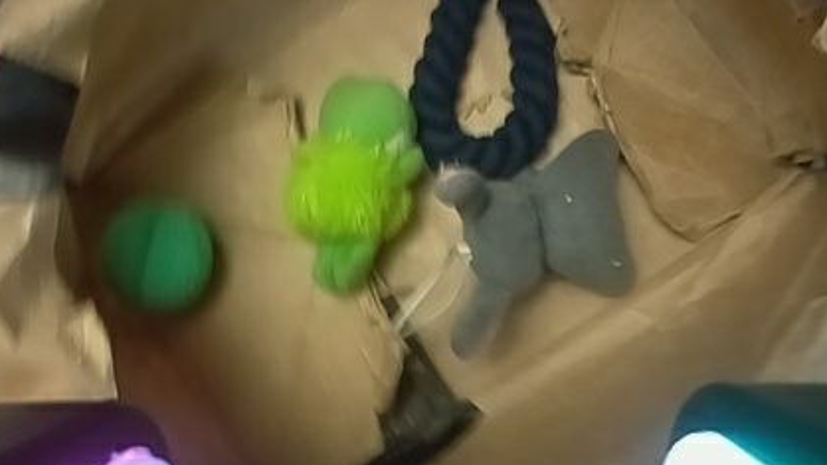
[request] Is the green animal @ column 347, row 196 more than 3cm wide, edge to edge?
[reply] Yes.
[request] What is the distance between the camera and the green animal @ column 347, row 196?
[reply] ~0.228m.
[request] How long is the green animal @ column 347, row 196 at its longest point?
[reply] ~0.078m.
